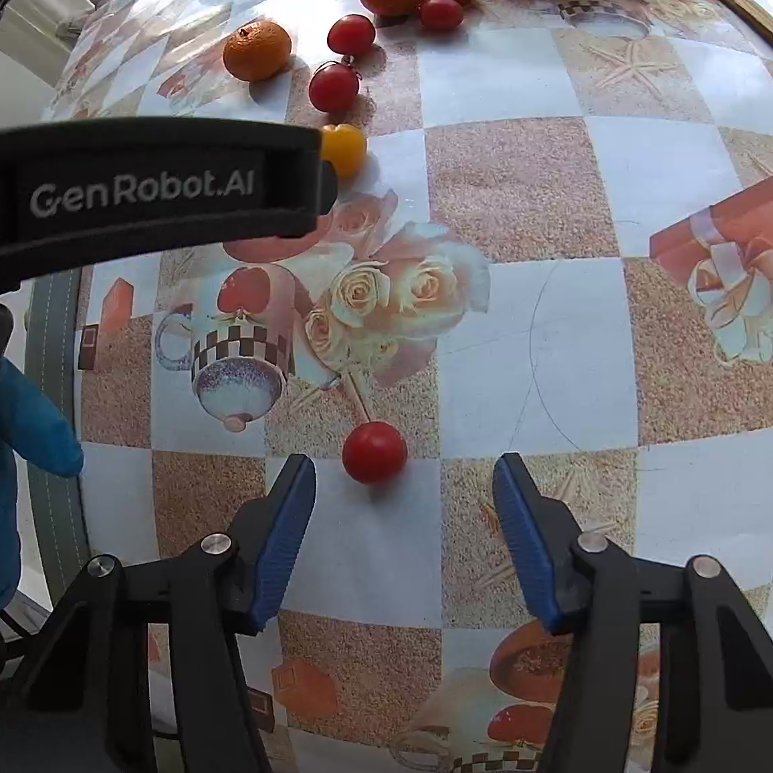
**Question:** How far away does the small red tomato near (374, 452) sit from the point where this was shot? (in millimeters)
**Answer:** 118 mm

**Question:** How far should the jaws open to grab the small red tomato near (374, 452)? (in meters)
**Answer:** 0.020 m

